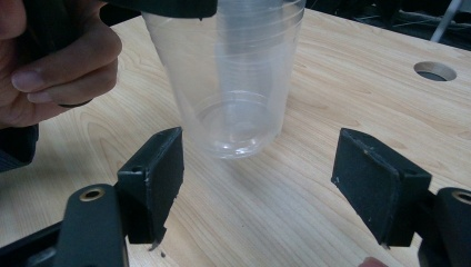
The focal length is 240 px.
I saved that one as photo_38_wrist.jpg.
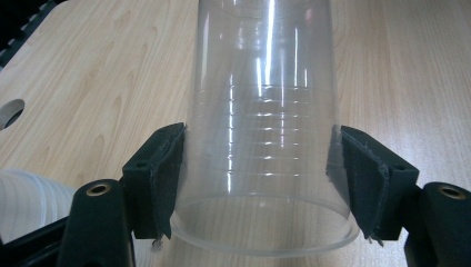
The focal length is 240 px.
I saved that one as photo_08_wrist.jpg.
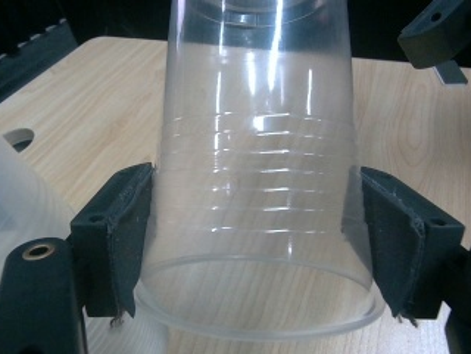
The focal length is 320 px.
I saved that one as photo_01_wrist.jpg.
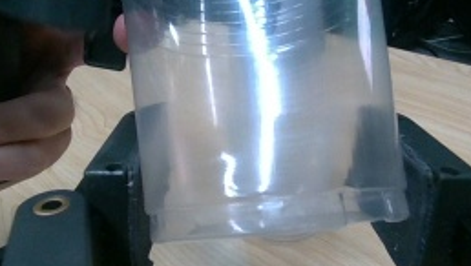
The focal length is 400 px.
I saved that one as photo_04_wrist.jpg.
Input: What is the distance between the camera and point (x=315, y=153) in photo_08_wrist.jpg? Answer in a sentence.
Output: Its depth is about 8.3 centimeters.
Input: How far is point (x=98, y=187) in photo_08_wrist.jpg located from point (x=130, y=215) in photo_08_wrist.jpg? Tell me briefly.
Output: About 1.2 centimeters apart.
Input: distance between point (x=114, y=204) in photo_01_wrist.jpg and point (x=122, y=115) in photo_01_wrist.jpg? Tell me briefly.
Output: About 30.2 centimeters apart.
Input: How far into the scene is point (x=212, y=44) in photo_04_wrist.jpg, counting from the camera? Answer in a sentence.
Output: The depth is 7.0 centimeters.
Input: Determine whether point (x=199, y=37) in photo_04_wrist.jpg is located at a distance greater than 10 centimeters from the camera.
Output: no
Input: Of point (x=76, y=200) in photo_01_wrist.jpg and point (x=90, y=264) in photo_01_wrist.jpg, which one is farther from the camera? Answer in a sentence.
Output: That's point (x=76, y=200) in photo_01_wrist.jpg.
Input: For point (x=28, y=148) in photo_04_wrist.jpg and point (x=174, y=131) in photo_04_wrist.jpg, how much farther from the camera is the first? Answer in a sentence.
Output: I'd say 8.8 centimeters.
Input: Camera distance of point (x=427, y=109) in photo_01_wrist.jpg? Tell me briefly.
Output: Approximately 31.3 centimeters.
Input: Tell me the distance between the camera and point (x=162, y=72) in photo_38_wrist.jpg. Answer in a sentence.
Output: I'd estimate 38.3 centimeters.
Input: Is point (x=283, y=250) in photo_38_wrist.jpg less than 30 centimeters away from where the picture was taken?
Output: yes
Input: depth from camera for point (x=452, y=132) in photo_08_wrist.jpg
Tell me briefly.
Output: 16.5 centimeters or so.
